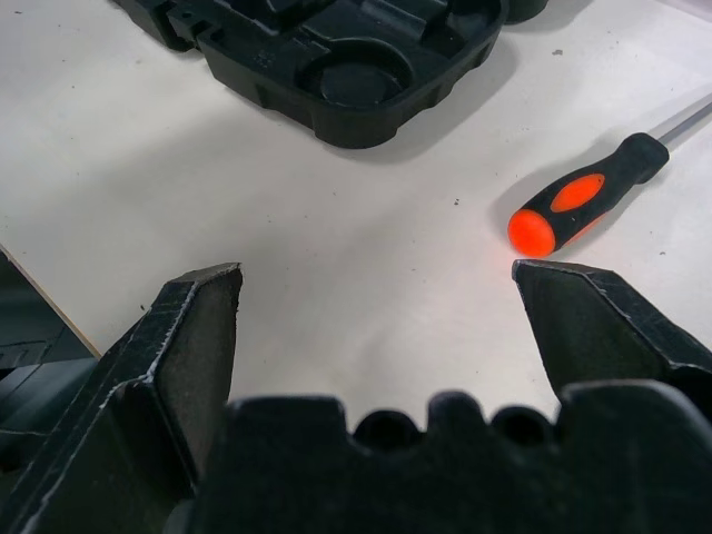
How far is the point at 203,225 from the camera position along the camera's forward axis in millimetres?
192

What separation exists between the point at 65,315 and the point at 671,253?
25.3cm

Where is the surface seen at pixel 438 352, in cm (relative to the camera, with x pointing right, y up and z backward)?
(3.3, -3.3, -16.6)

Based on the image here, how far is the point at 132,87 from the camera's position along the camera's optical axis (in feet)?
0.76

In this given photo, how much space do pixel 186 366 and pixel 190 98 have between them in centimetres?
20.3

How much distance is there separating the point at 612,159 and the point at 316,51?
152 millimetres

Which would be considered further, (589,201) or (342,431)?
(589,201)

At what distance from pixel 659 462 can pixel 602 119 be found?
23.0 centimetres

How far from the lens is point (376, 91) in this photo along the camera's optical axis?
22.1cm

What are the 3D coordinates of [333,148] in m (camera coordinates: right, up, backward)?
(-0.009, 0.057, -0.215)

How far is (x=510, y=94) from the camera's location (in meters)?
0.23

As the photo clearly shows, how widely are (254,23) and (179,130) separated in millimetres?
76

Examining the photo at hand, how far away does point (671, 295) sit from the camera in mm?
179

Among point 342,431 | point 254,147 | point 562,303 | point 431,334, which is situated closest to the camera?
point 342,431

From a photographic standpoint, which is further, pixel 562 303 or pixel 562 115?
pixel 562 115

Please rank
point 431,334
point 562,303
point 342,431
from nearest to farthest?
point 342,431
point 562,303
point 431,334

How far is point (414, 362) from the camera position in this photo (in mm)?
163

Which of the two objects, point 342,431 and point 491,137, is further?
point 491,137

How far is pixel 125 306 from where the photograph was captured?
173 mm

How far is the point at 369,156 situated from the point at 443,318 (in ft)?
0.29

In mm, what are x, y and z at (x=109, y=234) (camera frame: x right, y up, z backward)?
(-105, 13, -189)

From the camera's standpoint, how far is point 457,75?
0.23 metres

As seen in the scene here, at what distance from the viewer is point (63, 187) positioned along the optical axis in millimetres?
201
